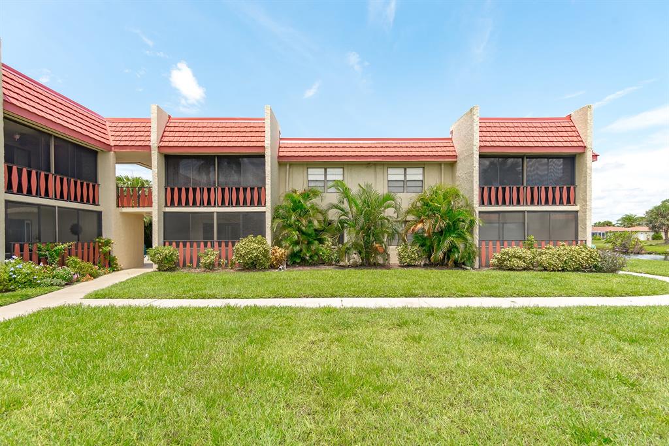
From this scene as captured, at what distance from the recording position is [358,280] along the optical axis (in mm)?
9734

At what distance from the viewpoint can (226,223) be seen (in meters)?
13.8

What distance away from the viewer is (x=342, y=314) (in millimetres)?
6199

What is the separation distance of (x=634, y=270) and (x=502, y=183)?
616 centimetres

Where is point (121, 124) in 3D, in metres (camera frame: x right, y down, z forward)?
(-10.21, -4.74, 14.01)

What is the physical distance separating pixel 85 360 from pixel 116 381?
94cm

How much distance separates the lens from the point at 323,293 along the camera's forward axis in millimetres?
8156

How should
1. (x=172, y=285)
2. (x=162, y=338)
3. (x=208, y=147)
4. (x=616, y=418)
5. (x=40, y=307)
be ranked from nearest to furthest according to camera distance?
(x=616, y=418) < (x=162, y=338) < (x=40, y=307) < (x=172, y=285) < (x=208, y=147)

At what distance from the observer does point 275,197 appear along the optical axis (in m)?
14.1

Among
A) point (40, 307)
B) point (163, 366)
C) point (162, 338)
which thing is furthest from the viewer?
point (40, 307)

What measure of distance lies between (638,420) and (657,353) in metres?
2.25

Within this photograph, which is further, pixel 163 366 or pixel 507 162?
pixel 507 162

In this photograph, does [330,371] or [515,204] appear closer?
[330,371]

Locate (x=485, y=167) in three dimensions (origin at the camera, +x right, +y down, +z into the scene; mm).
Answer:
(7533, -2778, 14594)

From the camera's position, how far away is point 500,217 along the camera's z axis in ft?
47.3

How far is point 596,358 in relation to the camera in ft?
13.4

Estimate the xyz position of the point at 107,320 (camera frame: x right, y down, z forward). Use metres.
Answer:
(-4.50, 1.93, 5.79)

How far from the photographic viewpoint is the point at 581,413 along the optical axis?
292cm

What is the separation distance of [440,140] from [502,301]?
1042 centimetres

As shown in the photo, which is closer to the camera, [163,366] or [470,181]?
[163,366]

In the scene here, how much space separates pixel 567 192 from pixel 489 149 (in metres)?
4.58

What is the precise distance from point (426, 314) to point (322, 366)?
3.20m

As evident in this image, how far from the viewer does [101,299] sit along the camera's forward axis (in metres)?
7.74
